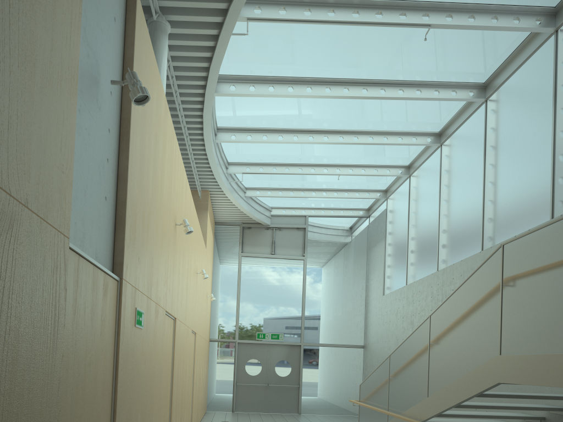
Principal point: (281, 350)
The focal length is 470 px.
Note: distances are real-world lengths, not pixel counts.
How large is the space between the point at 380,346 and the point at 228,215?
5621 millimetres

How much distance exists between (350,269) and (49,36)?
1294cm

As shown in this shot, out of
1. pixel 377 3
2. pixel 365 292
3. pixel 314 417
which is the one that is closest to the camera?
pixel 377 3

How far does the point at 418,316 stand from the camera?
10.1m

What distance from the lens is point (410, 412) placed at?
6.17 meters

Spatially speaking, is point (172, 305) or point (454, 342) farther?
point (172, 305)

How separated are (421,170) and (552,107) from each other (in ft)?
14.8

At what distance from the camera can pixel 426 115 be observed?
862 cm

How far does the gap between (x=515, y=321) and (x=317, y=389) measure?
10385mm

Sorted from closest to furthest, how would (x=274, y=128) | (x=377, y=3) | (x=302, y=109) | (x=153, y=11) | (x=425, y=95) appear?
(x=153, y=11) < (x=377, y=3) < (x=425, y=95) < (x=302, y=109) < (x=274, y=128)

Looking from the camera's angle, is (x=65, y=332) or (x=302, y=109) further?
(x=302, y=109)

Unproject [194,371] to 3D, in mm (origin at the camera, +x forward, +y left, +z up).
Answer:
(9301, 1724, -418)

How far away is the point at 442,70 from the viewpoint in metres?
7.21

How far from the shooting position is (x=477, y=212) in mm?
7840

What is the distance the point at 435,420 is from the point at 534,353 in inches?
116

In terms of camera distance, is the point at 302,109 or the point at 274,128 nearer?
the point at 302,109

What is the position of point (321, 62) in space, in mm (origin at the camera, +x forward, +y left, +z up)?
(6914, -590, 4271)

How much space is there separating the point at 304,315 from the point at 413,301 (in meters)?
4.38

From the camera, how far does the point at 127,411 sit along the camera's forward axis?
358 cm

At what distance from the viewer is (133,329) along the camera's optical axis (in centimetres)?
367

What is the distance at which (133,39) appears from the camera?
3.31m

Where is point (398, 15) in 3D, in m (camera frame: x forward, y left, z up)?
(5.81, -1.46, 4.18)

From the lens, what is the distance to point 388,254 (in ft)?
40.8
